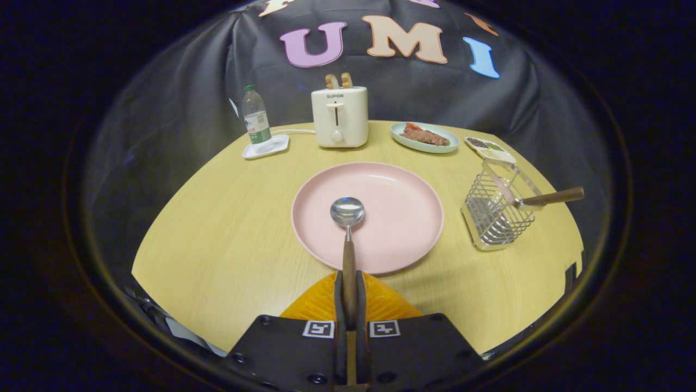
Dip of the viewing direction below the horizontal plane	43°
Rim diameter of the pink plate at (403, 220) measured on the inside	20 cm
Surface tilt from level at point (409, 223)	3°
